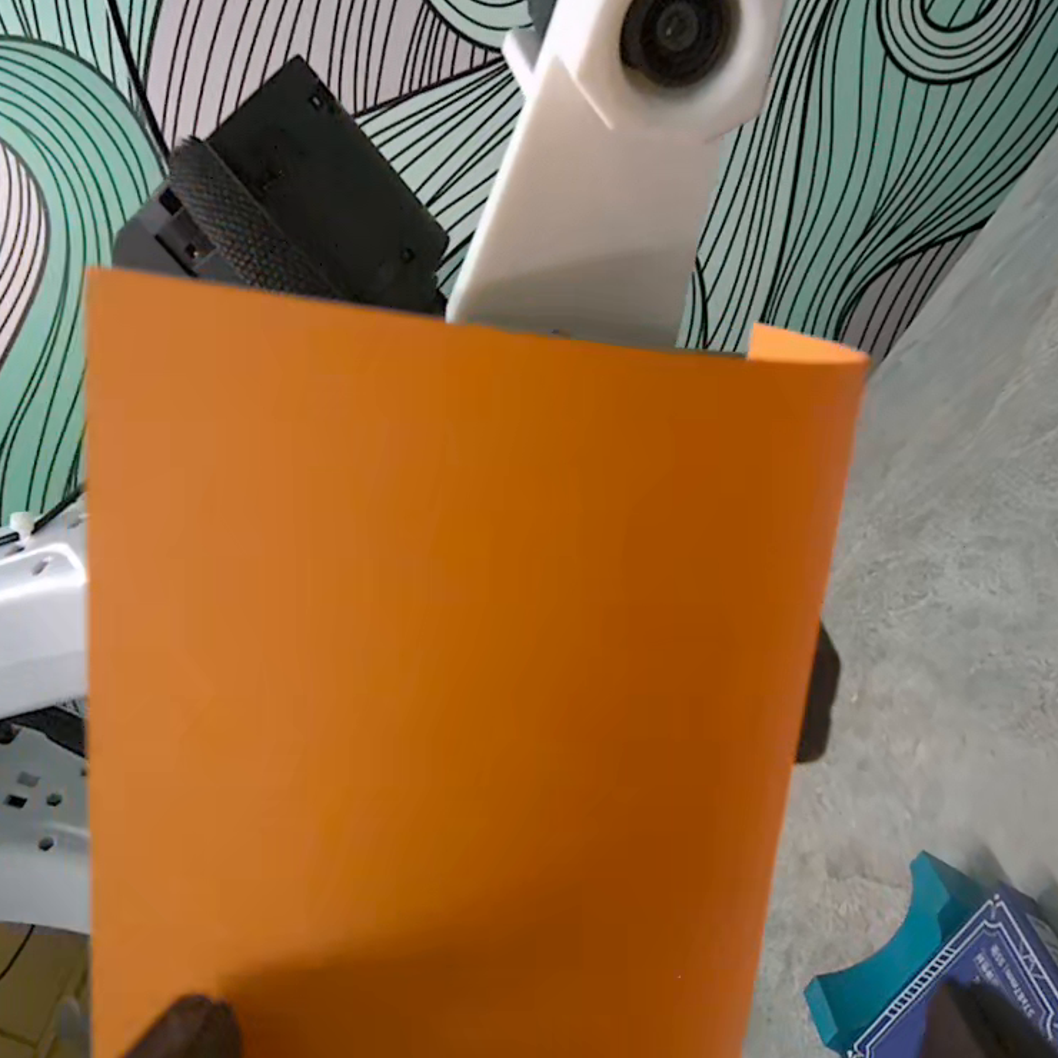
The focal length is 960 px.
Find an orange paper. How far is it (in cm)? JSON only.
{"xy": [465, 556], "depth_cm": 8.1}
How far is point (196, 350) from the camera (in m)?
0.081
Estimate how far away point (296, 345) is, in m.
0.079
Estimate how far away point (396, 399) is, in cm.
7.9
